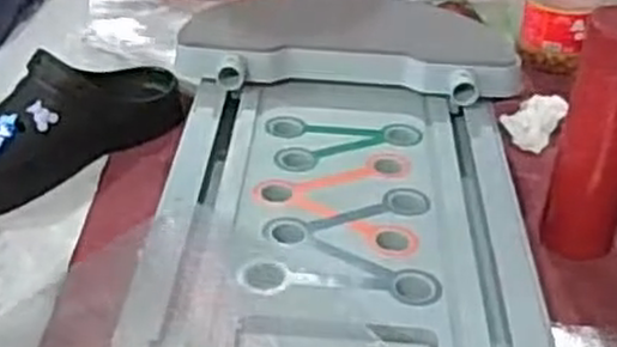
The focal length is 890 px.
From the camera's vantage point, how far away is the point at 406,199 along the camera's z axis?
74.9 centimetres

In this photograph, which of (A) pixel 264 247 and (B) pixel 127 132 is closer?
(A) pixel 264 247

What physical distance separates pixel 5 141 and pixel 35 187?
55 mm

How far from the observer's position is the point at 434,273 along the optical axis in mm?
669

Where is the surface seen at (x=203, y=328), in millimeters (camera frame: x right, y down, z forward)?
(-72, 106, 613)

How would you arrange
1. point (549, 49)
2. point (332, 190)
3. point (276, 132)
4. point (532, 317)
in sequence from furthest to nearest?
point (549, 49)
point (276, 132)
point (332, 190)
point (532, 317)

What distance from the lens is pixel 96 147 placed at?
2.899 feet

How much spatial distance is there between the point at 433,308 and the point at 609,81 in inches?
9.62

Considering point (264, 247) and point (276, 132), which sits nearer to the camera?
point (264, 247)

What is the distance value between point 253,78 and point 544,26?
0.41 meters

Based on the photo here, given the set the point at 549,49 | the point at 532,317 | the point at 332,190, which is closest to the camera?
the point at 532,317

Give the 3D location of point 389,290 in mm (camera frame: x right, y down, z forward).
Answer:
(59, 85, 651)

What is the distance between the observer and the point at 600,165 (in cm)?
75.8

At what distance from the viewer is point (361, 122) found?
33.89 inches

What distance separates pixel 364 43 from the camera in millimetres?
922

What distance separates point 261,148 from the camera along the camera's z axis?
31.80 inches

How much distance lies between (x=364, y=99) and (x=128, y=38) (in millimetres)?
411

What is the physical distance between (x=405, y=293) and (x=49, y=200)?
1.235 ft

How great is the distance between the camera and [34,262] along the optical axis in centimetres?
76.8

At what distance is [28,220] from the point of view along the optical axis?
0.82m

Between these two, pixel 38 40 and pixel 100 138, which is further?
pixel 38 40

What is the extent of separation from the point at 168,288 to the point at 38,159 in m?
0.27

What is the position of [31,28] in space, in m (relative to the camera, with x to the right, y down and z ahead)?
(-0.364, -0.192, 1.153)
